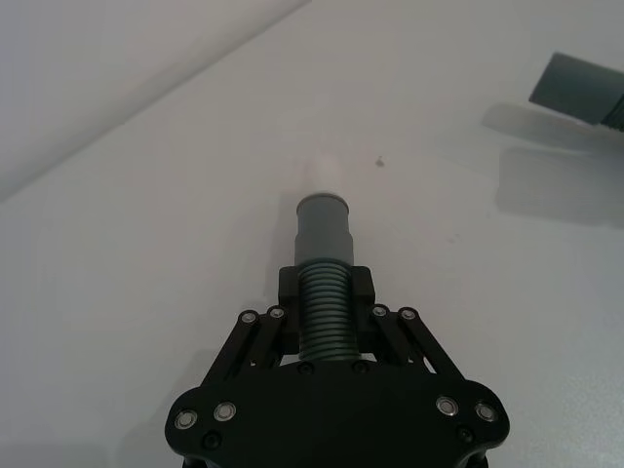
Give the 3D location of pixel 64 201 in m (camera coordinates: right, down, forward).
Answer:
(-0.136, -0.019, 0.211)

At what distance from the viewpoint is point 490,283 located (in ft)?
0.596

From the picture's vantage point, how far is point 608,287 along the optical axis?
0.183 metres

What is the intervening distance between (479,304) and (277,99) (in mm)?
185

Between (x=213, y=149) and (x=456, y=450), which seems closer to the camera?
(x=456, y=450)

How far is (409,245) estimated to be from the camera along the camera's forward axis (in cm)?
19.4

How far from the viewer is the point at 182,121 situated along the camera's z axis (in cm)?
25.1

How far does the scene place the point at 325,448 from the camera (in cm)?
8.3

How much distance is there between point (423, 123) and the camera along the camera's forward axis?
25.3 centimetres

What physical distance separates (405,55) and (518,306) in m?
0.220

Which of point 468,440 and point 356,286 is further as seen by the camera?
point 356,286

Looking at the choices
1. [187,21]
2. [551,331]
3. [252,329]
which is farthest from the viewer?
[187,21]

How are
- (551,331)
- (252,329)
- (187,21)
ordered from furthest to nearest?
(187,21) → (551,331) → (252,329)

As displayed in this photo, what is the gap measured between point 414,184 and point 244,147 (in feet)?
0.344

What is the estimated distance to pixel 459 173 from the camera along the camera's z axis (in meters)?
0.226

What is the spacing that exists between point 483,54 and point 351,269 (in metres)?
0.251

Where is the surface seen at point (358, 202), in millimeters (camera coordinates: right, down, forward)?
(26, -18, 210)

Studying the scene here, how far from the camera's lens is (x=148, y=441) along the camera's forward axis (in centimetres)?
14.0

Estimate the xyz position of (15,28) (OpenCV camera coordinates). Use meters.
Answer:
(-0.153, -0.107, 0.197)

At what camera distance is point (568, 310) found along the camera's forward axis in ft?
0.572

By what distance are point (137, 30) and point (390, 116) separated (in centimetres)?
17.7

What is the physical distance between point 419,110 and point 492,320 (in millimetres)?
153
